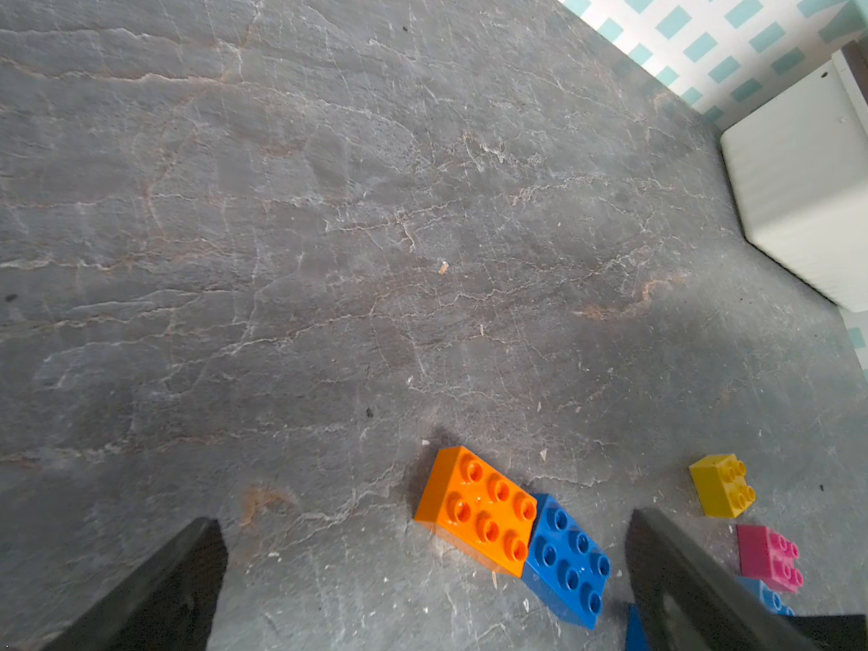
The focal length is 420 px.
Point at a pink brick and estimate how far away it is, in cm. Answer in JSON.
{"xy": [768, 552], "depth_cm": 28.5}
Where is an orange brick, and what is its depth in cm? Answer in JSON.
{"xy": [474, 508], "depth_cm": 17.5}
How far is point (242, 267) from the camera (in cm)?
17.6
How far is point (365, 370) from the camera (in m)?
0.19
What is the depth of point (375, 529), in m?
0.17
